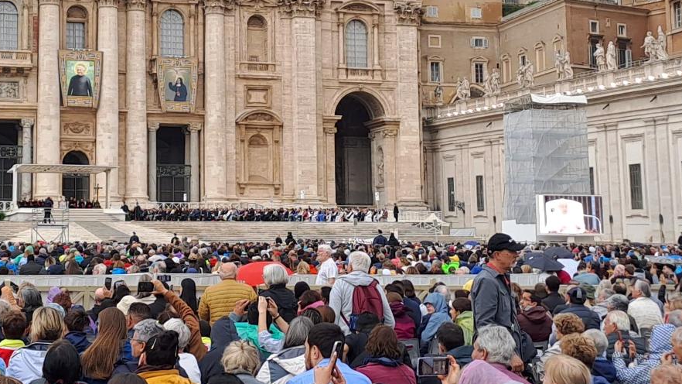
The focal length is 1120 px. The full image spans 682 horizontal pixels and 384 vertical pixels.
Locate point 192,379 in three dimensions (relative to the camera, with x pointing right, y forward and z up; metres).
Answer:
(-1.11, 8.37, -1.39)

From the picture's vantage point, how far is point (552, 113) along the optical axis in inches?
1333

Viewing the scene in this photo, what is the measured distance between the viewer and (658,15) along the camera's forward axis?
63.4 meters

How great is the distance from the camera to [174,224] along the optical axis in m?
46.3

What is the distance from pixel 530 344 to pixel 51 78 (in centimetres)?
4593

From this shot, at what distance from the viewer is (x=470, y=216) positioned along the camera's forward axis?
57982mm

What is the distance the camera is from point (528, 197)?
3362cm

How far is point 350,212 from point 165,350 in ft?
154

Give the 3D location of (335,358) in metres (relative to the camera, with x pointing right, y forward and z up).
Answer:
(-0.04, 6.94, -1.01)

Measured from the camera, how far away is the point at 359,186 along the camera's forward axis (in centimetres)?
6333

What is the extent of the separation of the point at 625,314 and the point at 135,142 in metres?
45.9

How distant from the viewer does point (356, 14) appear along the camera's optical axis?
197 ft

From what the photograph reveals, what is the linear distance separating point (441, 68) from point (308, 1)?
1169 centimetres

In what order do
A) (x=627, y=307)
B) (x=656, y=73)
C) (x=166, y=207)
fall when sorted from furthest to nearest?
(x=166, y=207)
(x=656, y=73)
(x=627, y=307)

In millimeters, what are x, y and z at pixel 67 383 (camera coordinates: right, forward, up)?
(-1729, 7038, -1212)

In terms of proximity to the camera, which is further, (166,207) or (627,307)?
(166,207)

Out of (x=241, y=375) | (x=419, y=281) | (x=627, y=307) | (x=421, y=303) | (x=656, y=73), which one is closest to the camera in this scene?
(x=241, y=375)

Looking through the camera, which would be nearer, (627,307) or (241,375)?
(241,375)

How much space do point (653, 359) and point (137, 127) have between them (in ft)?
155

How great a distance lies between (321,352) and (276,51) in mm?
51097

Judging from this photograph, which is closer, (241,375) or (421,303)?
(241,375)

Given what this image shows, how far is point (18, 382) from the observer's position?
570 centimetres

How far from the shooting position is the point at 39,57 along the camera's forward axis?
2082 inches
